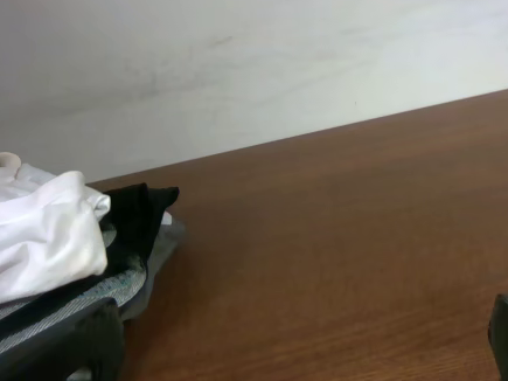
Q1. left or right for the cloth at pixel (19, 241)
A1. left

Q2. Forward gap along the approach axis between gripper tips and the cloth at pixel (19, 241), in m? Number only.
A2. 0.132

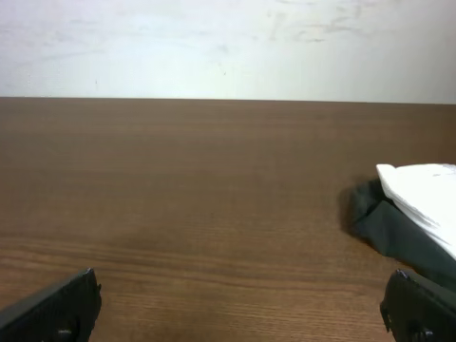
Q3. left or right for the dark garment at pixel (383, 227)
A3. right

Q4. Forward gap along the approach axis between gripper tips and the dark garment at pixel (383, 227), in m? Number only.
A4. 0.189

